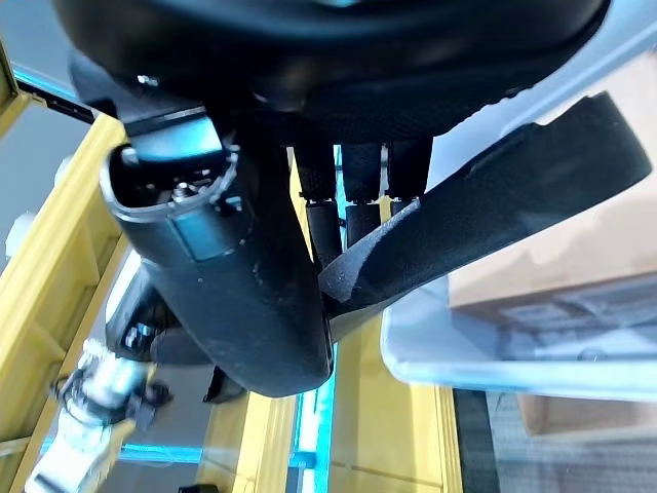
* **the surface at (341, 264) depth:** 7.6 centimeters.
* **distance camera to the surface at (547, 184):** 6.5 centimeters.
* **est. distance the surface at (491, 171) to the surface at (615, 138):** 2.3 centimeters.
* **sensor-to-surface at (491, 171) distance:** 6.8 centimeters.
